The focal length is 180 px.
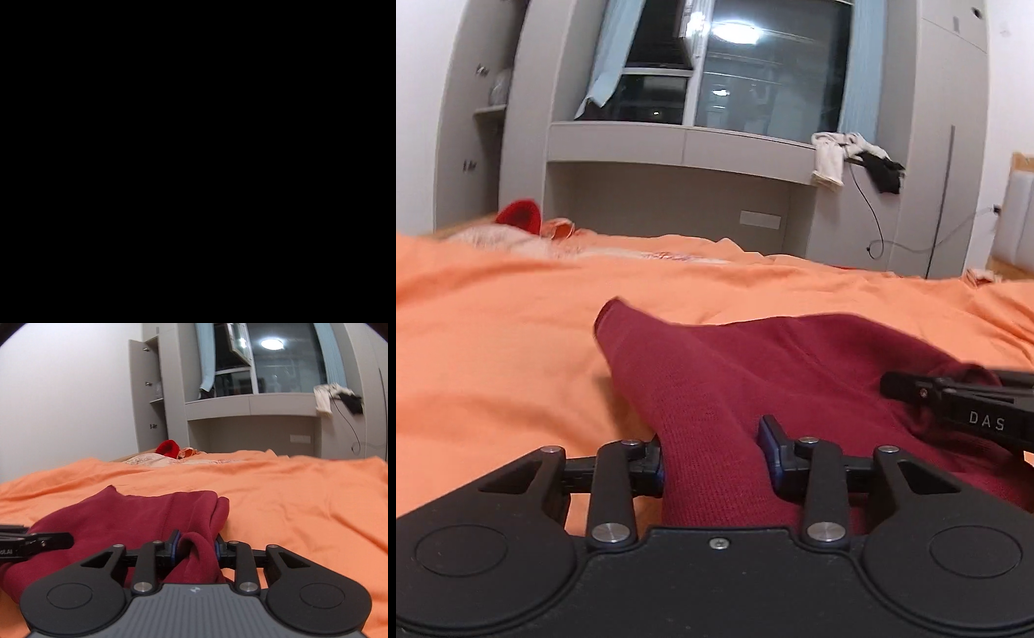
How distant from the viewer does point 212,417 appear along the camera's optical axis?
161.5cm

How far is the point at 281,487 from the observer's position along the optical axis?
1.046 feet

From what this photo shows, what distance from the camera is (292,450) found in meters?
1.79

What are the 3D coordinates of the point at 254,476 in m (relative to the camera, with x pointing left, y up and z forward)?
(-0.126, 0.036, 0.386)

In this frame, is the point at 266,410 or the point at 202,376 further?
the point at 202,376

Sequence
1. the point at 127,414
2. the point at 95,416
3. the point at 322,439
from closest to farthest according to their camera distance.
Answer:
the point at 322,439 → the point at 95,416 → the point at 127,414

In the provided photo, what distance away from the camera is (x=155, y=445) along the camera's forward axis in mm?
2101

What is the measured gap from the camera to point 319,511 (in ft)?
0.74

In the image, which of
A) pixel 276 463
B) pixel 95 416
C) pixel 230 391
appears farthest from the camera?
pixel 230 391

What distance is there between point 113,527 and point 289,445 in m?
2.04

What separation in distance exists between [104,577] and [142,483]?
394 millimetres

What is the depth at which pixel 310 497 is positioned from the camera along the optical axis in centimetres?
26.5

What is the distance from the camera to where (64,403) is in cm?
110.1

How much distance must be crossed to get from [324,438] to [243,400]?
77.9 centimetres

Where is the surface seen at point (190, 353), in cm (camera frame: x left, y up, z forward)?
(8.0, 160.0, 162.3)

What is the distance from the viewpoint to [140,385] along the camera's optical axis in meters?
1.75

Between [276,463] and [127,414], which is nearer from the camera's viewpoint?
[276,463]

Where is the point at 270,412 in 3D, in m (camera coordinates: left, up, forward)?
(-0.629, 0.685, 1.341)

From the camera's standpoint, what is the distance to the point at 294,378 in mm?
1669

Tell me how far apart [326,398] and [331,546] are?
1.45m

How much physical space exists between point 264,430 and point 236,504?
73.83 inches

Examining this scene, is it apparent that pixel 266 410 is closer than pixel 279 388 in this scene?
Yes

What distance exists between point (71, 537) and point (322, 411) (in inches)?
61.76
